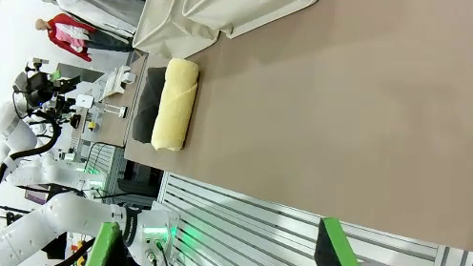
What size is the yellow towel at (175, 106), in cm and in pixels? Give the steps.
Physical size ≈ 21.0 cm
Opposite edges: (166, 148), (185, 60)
Size in pixels = √((185 - 166)² + (148 - 60)²) = 90 px
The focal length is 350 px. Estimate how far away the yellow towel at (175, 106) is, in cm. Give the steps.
Depth = focal length · physical size / size in pixels = 350 · 21.0 / 90 = 81.7 cm
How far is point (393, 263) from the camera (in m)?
0.432
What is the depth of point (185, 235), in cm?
99.5
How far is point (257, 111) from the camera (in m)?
0.591
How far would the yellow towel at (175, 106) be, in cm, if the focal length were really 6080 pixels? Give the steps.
Depth = focal length · physical size / size in pixels = 6080 · 21.0 / 90 = 1418.7 cm
